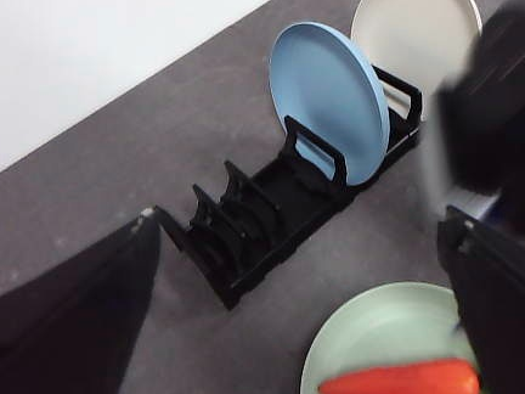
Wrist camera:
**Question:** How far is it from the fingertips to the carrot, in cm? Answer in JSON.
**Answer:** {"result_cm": 42.7}

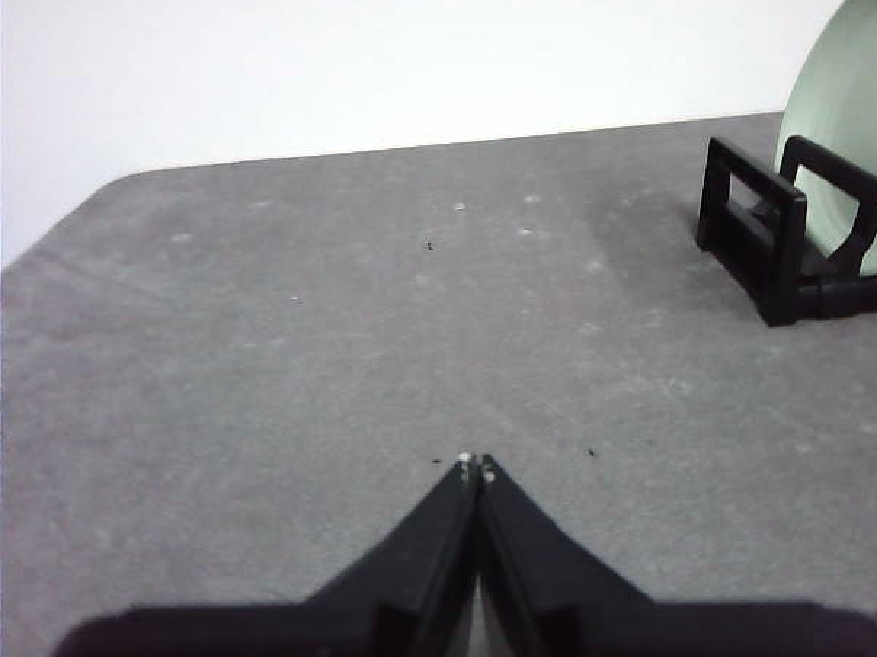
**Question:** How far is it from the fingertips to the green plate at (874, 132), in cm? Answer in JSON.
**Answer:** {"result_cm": 42.6}

